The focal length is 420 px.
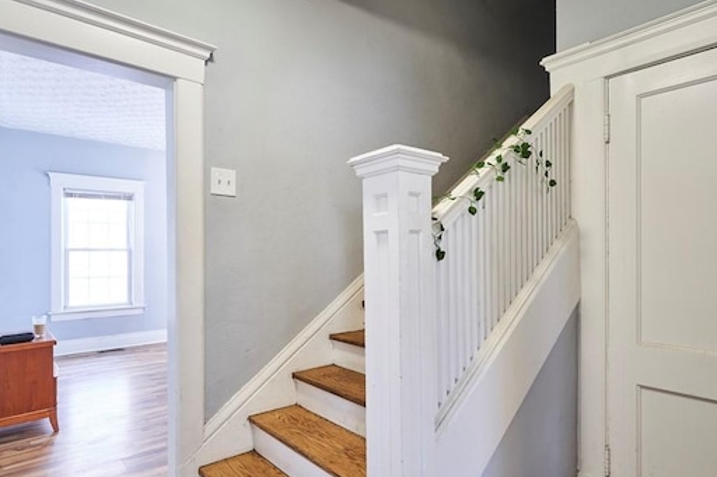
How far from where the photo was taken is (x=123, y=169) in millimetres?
5369

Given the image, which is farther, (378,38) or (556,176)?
(378,38)

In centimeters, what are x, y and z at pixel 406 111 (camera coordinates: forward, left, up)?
(260, -29, 78)

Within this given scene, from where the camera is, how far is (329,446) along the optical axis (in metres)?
1.58

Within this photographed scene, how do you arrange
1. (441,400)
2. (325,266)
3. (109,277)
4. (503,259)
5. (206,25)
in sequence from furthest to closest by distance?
(109,277) → (325,266) → (206,25) → (503,259) → (441,400)

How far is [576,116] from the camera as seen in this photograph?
6.34 ft

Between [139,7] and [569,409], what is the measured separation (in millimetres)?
2418

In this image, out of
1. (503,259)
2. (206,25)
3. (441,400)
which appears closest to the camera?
(441,400)

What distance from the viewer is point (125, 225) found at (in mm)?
5395

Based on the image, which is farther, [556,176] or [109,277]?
[109,277]

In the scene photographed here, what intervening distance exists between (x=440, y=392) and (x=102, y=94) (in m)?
3.90

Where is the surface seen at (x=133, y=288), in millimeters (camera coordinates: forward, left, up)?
(5398, 3016, -676)

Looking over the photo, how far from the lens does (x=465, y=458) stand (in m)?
1.31

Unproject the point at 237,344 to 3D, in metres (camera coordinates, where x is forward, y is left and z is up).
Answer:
(1.85, 0.55, -0.48)

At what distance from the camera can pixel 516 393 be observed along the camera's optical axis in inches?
59.7

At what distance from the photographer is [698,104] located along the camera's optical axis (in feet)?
5.27

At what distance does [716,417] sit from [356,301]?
151 cm

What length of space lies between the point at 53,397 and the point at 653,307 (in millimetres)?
3596

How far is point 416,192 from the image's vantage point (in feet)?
3.83

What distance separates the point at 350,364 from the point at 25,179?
4.77 m

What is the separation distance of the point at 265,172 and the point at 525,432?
1532 millimetres

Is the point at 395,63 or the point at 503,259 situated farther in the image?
the point at 395,63

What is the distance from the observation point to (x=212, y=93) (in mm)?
1809
